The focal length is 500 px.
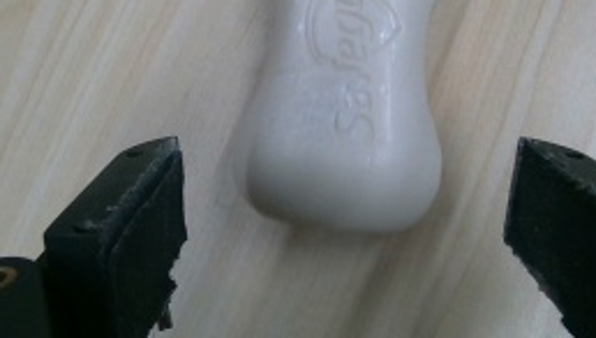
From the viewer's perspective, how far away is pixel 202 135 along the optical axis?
5.94 inches

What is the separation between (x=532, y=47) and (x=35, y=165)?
154 millimetres

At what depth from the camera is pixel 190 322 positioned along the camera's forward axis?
14.3cm

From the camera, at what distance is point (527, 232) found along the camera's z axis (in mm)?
92

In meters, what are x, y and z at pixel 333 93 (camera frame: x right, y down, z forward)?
(0.008, -0.017, 0.114)

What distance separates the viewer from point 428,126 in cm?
11.9

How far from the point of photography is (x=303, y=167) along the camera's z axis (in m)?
0.114

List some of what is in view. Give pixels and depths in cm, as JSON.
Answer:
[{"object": "soap", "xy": [349, 54], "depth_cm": 11.6}]

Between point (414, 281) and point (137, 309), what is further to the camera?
point (414, 281)

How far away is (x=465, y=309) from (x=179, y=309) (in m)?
0.078

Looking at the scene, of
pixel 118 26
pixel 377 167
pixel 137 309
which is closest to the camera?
pixel 137 309

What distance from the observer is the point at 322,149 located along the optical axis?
0.370ft

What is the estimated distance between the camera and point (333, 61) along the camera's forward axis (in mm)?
116

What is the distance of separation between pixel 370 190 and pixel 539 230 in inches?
1.44

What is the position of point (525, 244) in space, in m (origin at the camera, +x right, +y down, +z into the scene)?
(0.042, 0.014, 0.093)

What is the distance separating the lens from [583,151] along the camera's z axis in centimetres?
13.5

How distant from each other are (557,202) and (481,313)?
0.195 ft

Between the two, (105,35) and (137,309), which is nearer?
(137,309)
